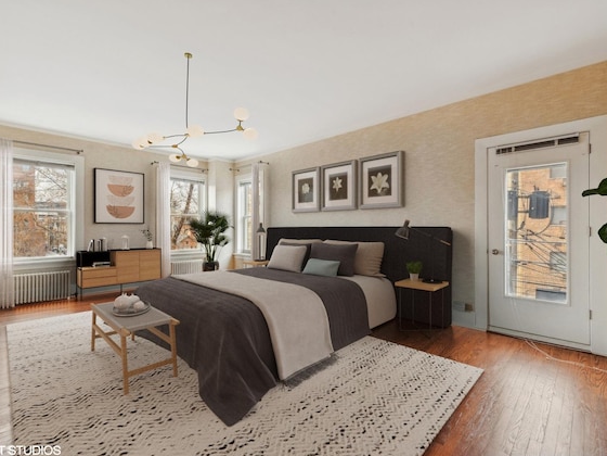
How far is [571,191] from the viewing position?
2.98m

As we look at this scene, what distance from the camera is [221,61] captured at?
3.02 metres

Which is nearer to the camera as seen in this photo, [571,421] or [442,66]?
[571,421]

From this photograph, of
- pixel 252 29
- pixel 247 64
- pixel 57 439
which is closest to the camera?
pixel 57 439

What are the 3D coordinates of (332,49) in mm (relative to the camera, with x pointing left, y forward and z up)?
(-248, 2816, 1525)

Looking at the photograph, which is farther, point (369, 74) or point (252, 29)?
point (369, 74)

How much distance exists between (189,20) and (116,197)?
4.16 meters

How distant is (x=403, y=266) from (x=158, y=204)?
4.47m

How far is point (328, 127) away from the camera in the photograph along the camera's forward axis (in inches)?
191

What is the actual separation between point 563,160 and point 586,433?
2290 mm

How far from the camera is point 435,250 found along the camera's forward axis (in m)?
3.67

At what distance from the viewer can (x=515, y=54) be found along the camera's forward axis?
9.38 ft

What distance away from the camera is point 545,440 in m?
1.84

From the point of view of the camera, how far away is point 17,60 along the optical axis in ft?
10.0

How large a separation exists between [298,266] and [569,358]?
9.30 feet

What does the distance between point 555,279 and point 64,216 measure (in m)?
6.65

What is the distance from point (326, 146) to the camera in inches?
201

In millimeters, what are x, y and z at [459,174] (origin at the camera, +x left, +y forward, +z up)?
(-1755, 3672, 603)

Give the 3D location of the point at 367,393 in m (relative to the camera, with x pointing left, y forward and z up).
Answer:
(-0.45, 2.31, -1.16)

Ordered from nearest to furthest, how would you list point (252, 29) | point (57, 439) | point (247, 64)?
point (57, 439) < point (252, 29) < point (247, 64)

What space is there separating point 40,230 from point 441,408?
5.89 meters

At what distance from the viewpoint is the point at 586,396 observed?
2.23 metres

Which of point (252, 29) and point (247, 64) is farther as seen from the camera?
point (247, 64)
